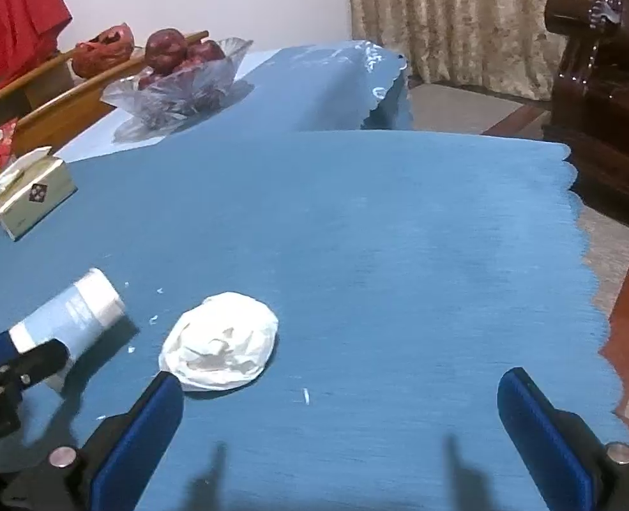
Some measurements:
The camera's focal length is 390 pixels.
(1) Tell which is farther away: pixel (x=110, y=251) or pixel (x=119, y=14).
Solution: Pixel (x=119, y=14)
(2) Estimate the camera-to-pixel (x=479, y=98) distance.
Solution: ~176.2 centimeters
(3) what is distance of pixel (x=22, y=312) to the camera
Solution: ~28.6 centimeters
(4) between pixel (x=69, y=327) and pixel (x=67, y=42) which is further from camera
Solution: Pixel (x=67, y=42)
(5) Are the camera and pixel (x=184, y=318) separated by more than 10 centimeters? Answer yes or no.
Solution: Yes
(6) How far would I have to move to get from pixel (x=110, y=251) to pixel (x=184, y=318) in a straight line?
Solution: ~19.1 centimeters
